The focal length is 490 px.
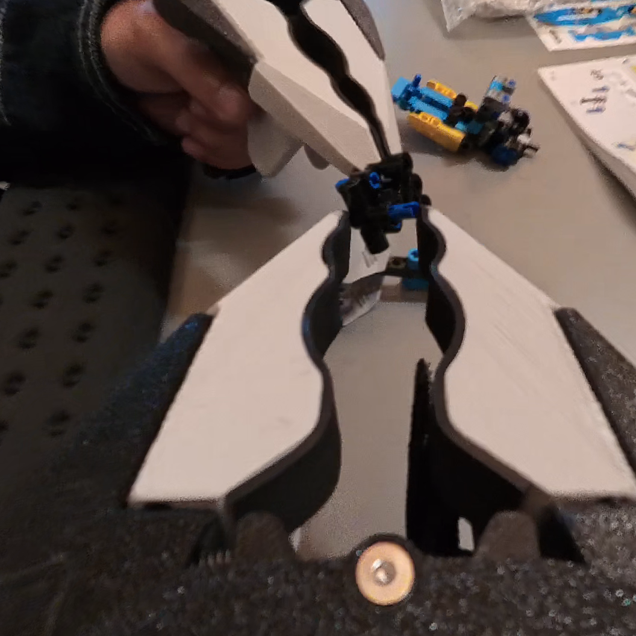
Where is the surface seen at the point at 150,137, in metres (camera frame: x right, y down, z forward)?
(-0.092, -0.106, 0.284)

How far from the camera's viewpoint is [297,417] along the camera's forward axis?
0.08 meters

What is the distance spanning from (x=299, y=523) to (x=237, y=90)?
0.18 metres

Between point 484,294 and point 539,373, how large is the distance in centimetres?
2.2

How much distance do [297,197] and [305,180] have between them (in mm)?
16

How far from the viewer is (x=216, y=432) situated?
0.251 ft

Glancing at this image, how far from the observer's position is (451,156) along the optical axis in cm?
30.2

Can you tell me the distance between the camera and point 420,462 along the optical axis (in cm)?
21.0

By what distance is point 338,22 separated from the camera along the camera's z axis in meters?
0.19

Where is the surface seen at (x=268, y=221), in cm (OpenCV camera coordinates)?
(-2.6, -6.0, 29.2)

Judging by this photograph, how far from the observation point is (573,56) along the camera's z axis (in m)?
0.35

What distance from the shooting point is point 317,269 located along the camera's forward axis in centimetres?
10.7

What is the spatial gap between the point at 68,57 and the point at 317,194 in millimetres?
143

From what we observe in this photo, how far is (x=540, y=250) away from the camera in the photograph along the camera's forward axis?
255 mm

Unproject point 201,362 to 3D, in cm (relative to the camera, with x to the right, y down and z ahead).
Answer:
(-1.9, 0.6, 8.9)

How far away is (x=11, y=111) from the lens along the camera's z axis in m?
0.27
